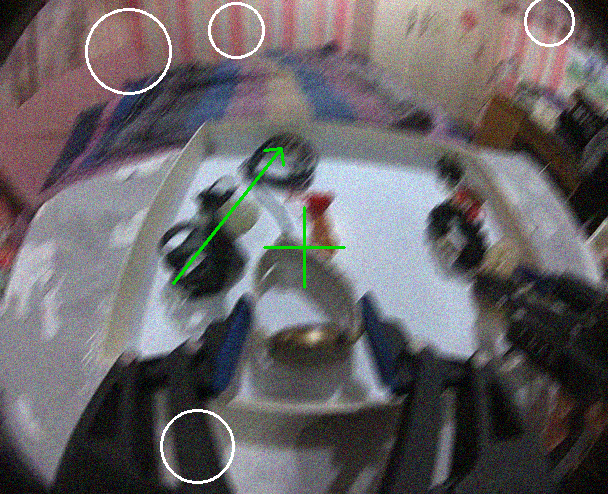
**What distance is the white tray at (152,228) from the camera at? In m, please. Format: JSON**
{"result_m": 0.147}

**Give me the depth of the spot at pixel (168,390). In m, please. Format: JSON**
{"result_m": 0.051}

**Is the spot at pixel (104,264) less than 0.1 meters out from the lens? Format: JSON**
{"result": false}

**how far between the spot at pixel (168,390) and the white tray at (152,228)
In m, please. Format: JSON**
{"result_m": 0.131}

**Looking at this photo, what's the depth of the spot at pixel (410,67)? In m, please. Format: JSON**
{"result_m": 1.599}

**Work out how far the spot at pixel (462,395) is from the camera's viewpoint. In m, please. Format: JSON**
{"result_m": 0.054}

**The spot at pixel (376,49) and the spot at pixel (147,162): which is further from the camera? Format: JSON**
{"result": "spot at pixel (376,49)"}

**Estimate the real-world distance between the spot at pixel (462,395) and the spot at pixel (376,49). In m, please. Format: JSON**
{"result_m": 2.320}

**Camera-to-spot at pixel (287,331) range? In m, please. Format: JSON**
{"result_m": 0.092}

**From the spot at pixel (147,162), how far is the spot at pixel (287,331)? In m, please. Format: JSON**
{"result_m": 0.260}

